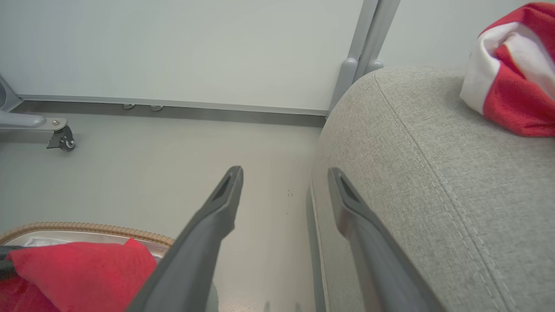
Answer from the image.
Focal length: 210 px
what's the gap in depth from the seat at pixel (433, 181) to the spot at pixel (95, 27)
Give it in mm. Just the number.

318

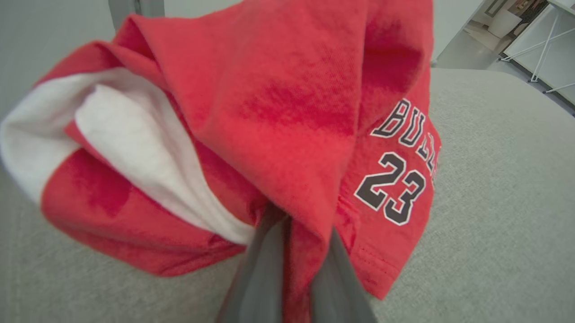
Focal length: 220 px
what's the gap in depth from the seat at pixel (494, 188) to the spot at pixel (520, 64)
Give it in mm. Just the number.

2243

